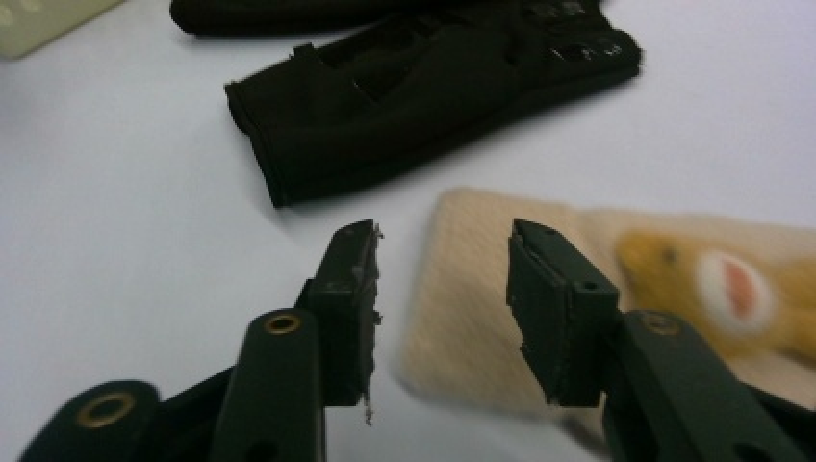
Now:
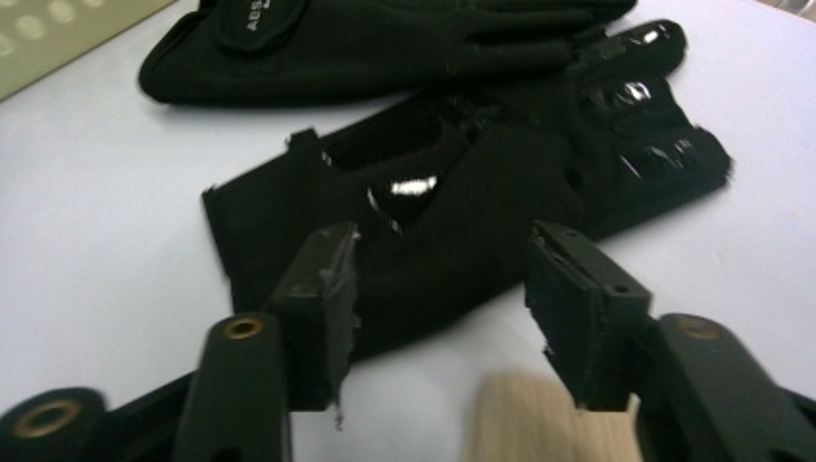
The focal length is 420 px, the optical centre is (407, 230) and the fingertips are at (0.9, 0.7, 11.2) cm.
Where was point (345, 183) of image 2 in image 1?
[336, 76]
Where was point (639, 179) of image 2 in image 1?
[565, 63]
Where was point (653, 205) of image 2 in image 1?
[576, 83]
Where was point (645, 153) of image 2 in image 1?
[572, 45]
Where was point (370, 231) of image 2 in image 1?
[355, 105]
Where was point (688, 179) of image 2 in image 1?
[606, 65]
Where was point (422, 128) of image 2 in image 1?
[398, 38]
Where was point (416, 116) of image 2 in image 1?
[393, 30]
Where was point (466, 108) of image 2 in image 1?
[433, 23]
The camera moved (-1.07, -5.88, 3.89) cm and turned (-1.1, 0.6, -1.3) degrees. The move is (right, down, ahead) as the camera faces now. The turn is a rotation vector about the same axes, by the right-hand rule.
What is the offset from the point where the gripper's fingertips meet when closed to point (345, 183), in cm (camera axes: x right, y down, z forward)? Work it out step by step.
Match in image 1: (336, 76)
Lens distortion: small
Corrected for the turn = (336, 76) rotated by (1.1, -0.6, 1.3) degrees = (335, 65)
Parallax in y = 65 - 183 = -118 px
Pixels from centre = 65 - 230 = -165 px
Depth = (focal length * move down - pixels from centre * move ahead) / parallax = (420 * (-5.88) - (-165) * 3.89) / (-118) = (-2469.6 - (-641.85)) / (-118) = -1827.75 / (-118) = 15.5 cm
Right of the camera = (x - centre x) * depth / focal length = (345 - 407) * 15.5 / 420 = -2.3 cm
Down from the camera = (y - centre y) * depth / focal length = (183 - 230) * 15.5 / 420 = -1.7 cm
From the fingertips = (right, down, depth) - fingertips = (-2.3, -1.7, 15.5) - (0.9, 0.7, 11.2) = (-3.2, -2.4, 4.3) cm
Between the fingers? no
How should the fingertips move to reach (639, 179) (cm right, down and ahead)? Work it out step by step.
Match in image 1: (565, 63)
Lens distortion: small
Corrected for the turn = (565, 63) rotated by (1.1, -0.6, 1.3) degrees = (565, 58)
Parallax in y = 58 - 179 = -121 px
Pixels from centre = 58 - 230 = -172 px
Depth = (focal length * move down - pixels from centre * move ahead) / parallax = (420 * (-5.88) - (-172) * 3.89) / (-121) = (-2469.6 - (-669.08)) / (-121) = -1800.52 / (-121) = 14.9 cm
Right of the camera = (x - centre x) * depth / focal length = (639 - 407) * 14.9 / 420 = 8.2 cm
Down from the camera = (y - centre y) * depth / focal length = (179 - 230) * 14.9 / 420 = -1.8 cm
From the fingertips = (right, down, depth) - fingertips = (8.2, -1.8, 14.9) - (0.9, 0.7, 11.2) = (7.3, -2.5, 3.7) cm
Between the fingers? no
